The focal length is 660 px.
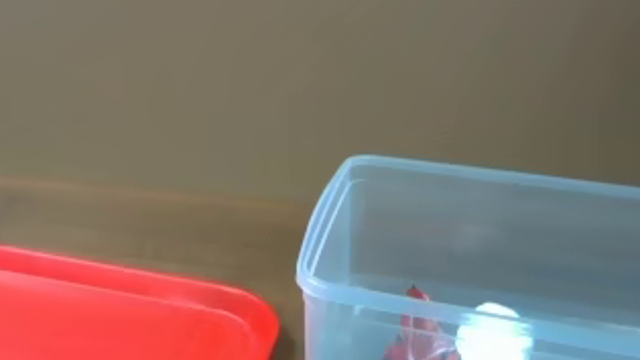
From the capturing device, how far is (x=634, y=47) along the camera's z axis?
0.564m

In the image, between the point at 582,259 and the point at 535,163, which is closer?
the point at 582,259

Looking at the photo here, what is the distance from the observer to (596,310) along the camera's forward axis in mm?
456

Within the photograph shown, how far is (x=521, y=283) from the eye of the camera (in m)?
0.460

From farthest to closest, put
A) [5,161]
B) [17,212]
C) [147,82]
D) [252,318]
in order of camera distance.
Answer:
[5,161] → [147,82] → [17,212] → [252,318]

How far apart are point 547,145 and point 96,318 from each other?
0.405 meters

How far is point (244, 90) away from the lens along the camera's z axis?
0.604 meters

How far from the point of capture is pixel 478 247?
0.455 m

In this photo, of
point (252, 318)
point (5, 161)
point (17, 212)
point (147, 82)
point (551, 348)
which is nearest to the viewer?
point (551, 348)

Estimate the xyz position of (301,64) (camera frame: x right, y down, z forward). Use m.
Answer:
(-0.018, -0.102, 0.591)

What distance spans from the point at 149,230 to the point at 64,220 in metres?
0.081

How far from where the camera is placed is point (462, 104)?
23.31 inches

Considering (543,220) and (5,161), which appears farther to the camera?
(5,161)

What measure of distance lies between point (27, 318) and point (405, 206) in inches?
10.43

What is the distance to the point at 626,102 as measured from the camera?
22.83 inches

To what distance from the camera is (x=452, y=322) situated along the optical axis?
0.947 feet

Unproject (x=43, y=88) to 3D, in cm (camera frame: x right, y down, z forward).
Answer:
(-26.9, -8.9, 62.0)

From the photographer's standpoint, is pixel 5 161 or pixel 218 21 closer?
pixel 218 21

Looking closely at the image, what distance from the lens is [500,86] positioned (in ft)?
1.915

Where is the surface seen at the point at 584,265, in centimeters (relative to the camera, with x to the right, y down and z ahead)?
(17.0, 5.6, 44.5)

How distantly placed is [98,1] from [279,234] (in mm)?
267

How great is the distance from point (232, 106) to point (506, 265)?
0.940 ft

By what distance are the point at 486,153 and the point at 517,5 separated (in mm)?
127
